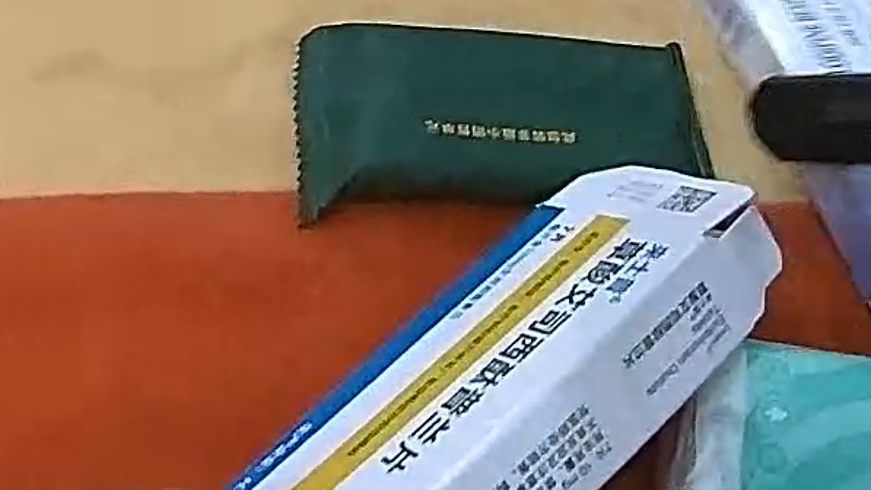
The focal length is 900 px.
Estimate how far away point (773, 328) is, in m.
0.178
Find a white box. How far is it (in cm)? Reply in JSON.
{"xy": [524, 384], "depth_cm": 13.0}
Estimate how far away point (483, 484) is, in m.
0.124
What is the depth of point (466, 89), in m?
0.190
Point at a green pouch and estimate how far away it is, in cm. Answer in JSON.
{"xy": [469, 114], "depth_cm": 18.7}
